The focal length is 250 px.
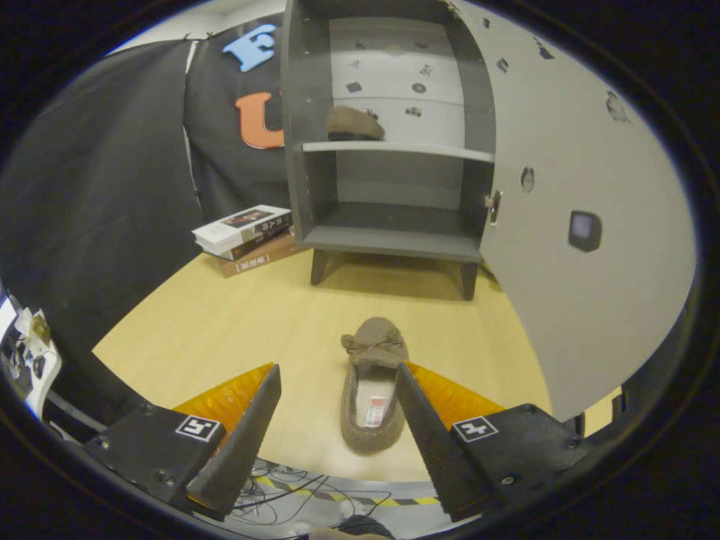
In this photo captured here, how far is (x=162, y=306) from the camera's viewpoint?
44.5 centimetres

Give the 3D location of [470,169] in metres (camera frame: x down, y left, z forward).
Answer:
(-0.275, -0.268, 0.498)

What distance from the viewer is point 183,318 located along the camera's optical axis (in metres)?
0.42

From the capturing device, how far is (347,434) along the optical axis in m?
0.22

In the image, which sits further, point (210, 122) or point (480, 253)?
point (210, 122)

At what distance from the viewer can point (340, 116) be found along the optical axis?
352 mm

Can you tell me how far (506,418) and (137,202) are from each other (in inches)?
43.41

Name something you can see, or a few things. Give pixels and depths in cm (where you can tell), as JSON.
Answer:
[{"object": "brown slipper", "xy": [373, 390], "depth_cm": 28.2}, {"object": "pale wooden table", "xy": [209, 337], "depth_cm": 37.5}, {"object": "grey shoe cabinet", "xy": [391, 142]}]

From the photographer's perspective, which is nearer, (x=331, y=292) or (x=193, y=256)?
(x=331, y=292)

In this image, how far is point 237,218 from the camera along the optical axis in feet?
2.10

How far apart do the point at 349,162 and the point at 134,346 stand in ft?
2.43

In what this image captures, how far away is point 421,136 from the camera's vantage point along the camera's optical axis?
0.53 m

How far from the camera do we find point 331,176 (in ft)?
1.97

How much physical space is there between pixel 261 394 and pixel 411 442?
9.39 inches

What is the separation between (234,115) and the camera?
68.2 centimetres

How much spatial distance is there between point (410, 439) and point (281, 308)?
1.199 ft

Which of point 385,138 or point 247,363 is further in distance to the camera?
point 385,138

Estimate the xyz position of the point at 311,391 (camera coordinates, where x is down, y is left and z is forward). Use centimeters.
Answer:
(19.3, 6.3, 29.5)
